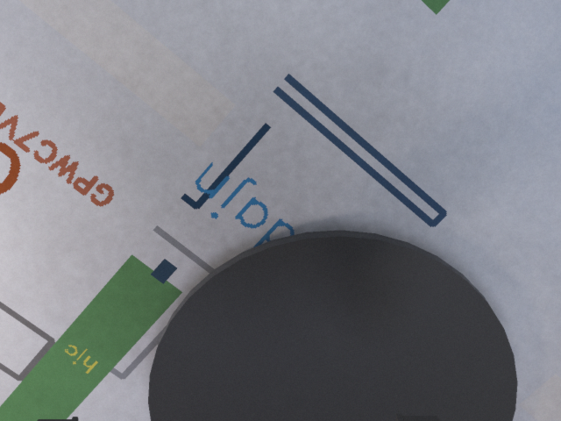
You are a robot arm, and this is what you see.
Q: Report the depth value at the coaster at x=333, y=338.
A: 7.1 inches.
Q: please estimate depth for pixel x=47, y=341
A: 7.3 inches.
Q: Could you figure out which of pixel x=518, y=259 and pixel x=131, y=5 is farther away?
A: Pixel x=518, y=259.
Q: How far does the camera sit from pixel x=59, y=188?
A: 6.7 inches.
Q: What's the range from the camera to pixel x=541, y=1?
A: 6.2 inches.
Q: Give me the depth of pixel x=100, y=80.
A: 6.3 inches.
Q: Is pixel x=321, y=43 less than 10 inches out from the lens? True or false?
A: True.
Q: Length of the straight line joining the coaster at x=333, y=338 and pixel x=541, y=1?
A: 3.7 inches.
